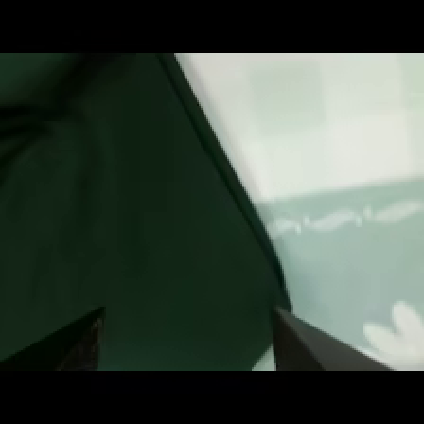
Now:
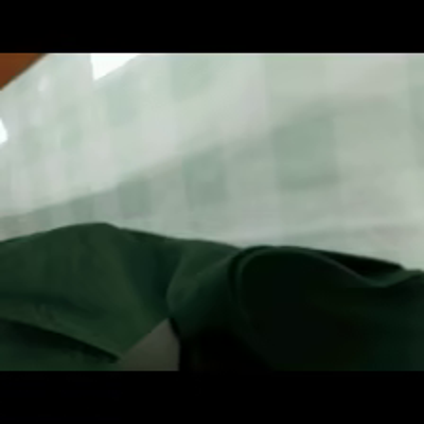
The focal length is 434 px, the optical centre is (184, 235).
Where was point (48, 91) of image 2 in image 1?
out of view
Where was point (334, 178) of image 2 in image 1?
out of view
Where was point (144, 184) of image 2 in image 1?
out of view
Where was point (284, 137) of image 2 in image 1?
out of view
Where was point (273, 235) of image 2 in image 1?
out of view
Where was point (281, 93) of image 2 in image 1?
out of view
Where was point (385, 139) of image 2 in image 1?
out of view
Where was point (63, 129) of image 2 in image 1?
out of view
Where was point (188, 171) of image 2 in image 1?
out of view
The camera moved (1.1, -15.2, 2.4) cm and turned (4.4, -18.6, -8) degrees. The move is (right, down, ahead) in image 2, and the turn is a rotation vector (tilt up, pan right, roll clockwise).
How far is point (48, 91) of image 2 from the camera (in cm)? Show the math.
In image 1: out of view, so can't triangulate
Estimated depth: about 43.1 cm
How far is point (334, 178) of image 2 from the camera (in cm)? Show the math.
In image 1: out of view, so can't triangulate
Estimated depth: about 23.8 cm
